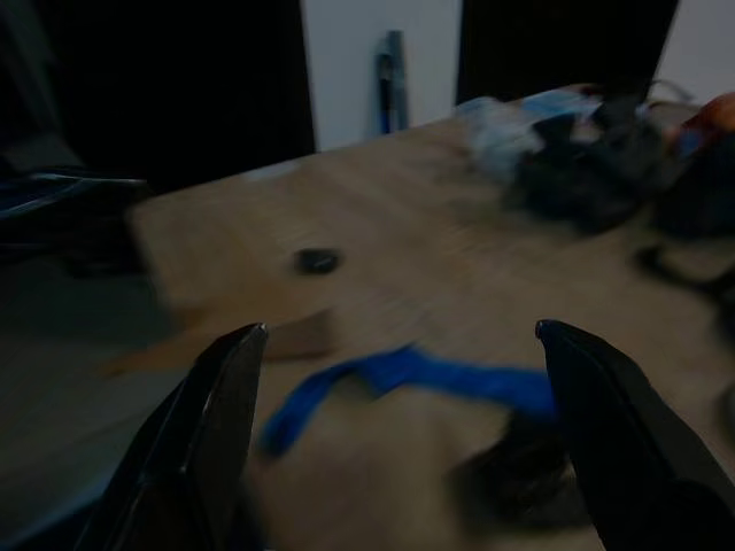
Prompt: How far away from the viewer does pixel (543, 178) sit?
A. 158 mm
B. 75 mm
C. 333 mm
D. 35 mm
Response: C

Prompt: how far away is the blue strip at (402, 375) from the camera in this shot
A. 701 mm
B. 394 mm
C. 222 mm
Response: C

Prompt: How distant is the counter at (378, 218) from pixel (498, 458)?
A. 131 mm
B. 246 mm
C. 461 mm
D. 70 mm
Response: B

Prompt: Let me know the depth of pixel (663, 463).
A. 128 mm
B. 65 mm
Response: B

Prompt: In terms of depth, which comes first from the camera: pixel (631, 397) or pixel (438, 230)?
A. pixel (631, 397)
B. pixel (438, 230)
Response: A

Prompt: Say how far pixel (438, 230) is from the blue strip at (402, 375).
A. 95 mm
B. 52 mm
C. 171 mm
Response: C

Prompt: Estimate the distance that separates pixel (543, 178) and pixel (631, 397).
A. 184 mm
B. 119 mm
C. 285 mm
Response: C

